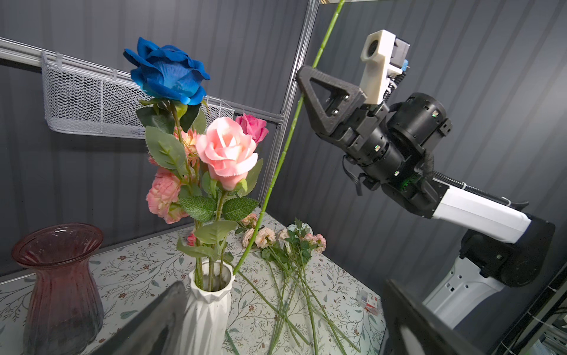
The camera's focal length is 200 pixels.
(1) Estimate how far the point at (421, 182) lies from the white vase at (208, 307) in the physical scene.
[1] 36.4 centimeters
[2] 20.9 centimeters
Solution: 1
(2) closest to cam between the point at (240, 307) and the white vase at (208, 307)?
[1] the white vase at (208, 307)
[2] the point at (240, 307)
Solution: 1
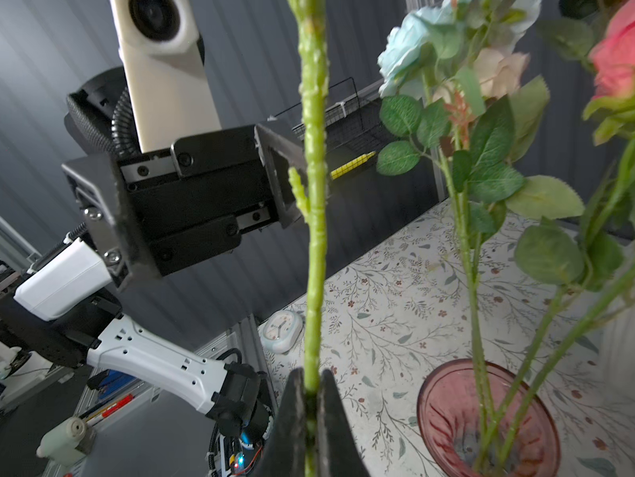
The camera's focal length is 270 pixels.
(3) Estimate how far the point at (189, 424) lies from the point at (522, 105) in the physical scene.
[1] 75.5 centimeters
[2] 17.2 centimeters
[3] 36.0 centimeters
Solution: 1
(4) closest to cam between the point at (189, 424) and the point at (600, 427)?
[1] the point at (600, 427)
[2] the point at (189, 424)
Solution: 1
